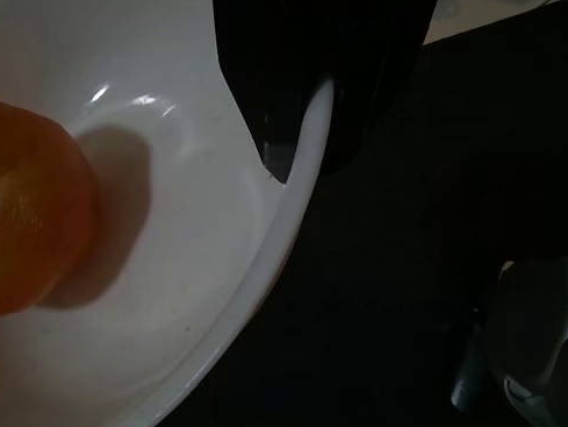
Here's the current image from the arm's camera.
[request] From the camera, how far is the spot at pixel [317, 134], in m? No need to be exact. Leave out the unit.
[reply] 0.08
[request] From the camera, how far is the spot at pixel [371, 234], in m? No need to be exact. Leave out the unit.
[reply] 0.55
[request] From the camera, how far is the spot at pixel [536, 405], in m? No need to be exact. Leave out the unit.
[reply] 0.27
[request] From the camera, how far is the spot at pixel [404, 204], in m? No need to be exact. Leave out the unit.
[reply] 0.55
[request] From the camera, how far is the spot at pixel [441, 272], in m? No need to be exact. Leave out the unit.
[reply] 0.52
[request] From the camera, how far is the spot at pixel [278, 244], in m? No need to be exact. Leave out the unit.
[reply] 0.08
